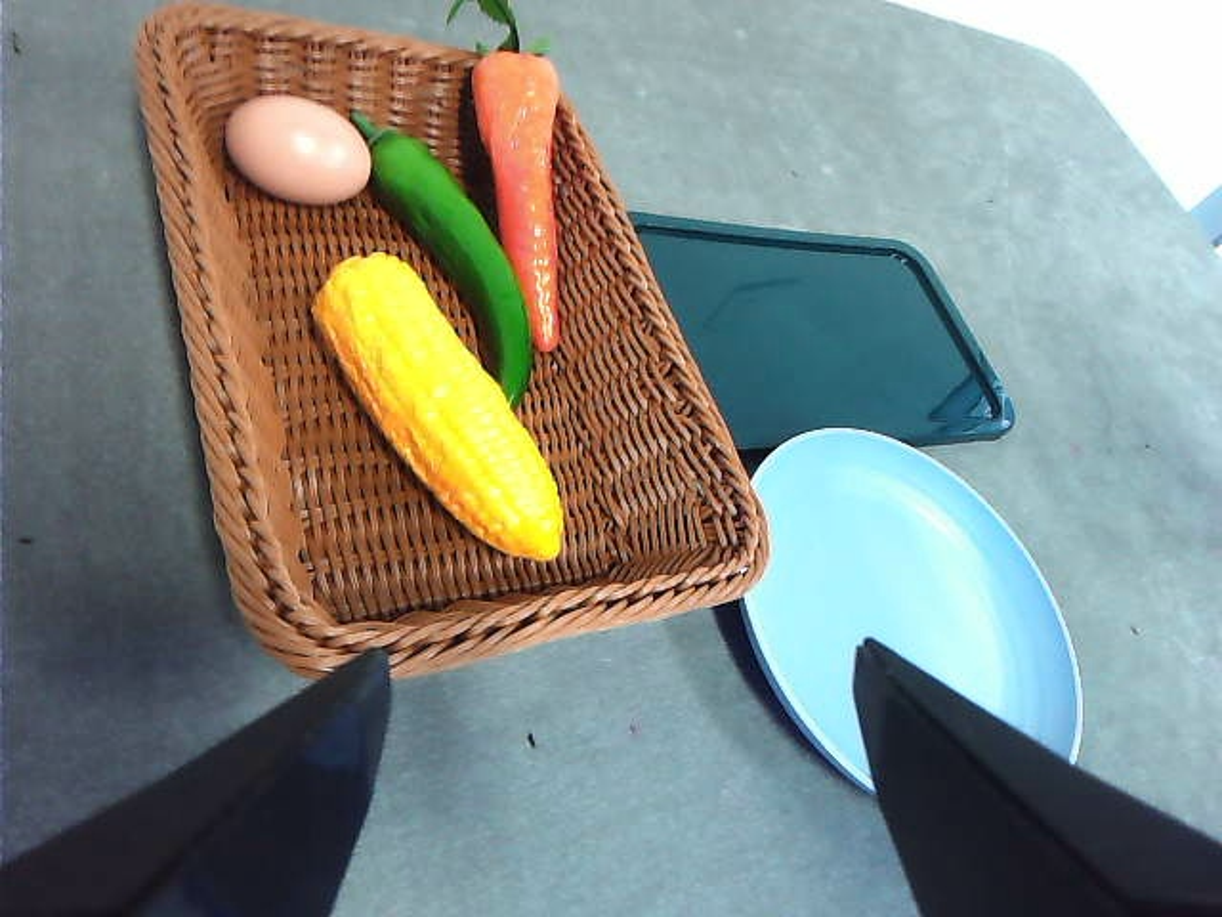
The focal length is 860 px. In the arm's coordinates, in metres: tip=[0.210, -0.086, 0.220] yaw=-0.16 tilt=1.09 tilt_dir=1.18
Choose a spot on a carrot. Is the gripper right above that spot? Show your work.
Carrot: at (527, 184)
Where the gripper would land: below the image
Offset right in the image ≈ 0.005 m
Offset up in the image ≈ 0.303 m
Image right, in the arm's axes = (cos(yaw), sin(yaw)) = (cos(-0.16), sin(-0.16)) = (0.987, -0.159)
Image up, in the arm's axes = (-sin(yaw), cos(yaw)) = (0.159, 0.987)
Move = offset right × image right + offset up × image up = 0.005 × (0.987, -0.159) + 0.303 × (0.159, 0.987) = (0.053, 0.298) m
Goal = tip + move = (0.210, -0.086) + (0.053, 0.298) = (0.263, 0.212) m
Length of the move = √(0.053² + 0.298²) = 0.303 m
Lined up (within 0.02 m)? 0.303 ≥ 0.02, so no
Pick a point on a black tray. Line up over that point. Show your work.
Black tray: at (814, 335)
Where the gripper would land: below the image
Offset right in the image ≈ 0.208 m
Offset up in the image ≈ 0.347 m
Image right, in the arm's axes = (cos(yaw), sin(yaw)) = (cos(-0.16), sin(-0.16)) = (0.987, -0.159)
Image up, in the arm's axes = (-sin(yaw), cos(yaw)) = (0.159, 0.987)
Move = offset right × image right + offset up × image up = 0.208 × (0.987, -0.159) + 0.347 × (0.159, 0.987) = (0.260, 0.309) m
Goal = tip + move = (0.210, -0.086) + (0.260, 0.309) = (0.470, 0.223) m
Length of the move = √(0.260² + 0.309²) = 0.404 m
Already lined up (within 0.02 m)? 0.404 ≥ 0.02, so no
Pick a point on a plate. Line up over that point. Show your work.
Plate: at (919, 593)
Where the gripper would land: below the image
Offset right in the image ≈ 0.255 m
Offset up in the image ≈ 0.181 m
Image right, in the arm's axes = (cos(yaw), sin(yaw)) = (cos(-0.16), sin(-0.16)) = (0.987, -0.159)
Image up, in the arm's axes = (-sin(yaw), cos(yaw)) = (0.159, 0.987)
Move = offset right × image right + offset up × image up = 0.255 × (0.987, -0.159) + 0.181 × (0.159, 0.987) = (0.280, 0.138) m
Goal = tip + move = (0.210, -0.086) + (0.280, 0.138) = (0.490, 0.052) m
Length of the move = √(0.280² + 0.138²) = 0.312 m
Already lined up (within 0.02 m)? 0.312 ≥ 0.02, so no
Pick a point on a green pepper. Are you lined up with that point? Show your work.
Green pepper: at (453, 237)
Where the gripper would land: below the image
Offset right in the image ≈ -0.022 m
Offset up in the image ≈ 0.273 m
Image right, in the arm's axes = (cos(yaw), sin(yaw)) = (cos(-0.16), sin(-0.16)) = (0.987, -0.159)
Image up, in the arm's axes = (-sin(yaw), cos(yaw)) = (0.159, 0.987)
Move = offset right × image right + offset up × image up = -0.022 × (0.987, -0.159) + 0.273 × (0.159, 0.987) = (0.022, 0.273) m
Goal = tip + move = (0.210, -0.086) + (0.022, 0.273) = (0.232, 0.187) m
Length of the move = √(0.022² + 0.273²) = 0.274 m
Lined up (within 0.02 m)? 0.274 ≥ 0.02, so no
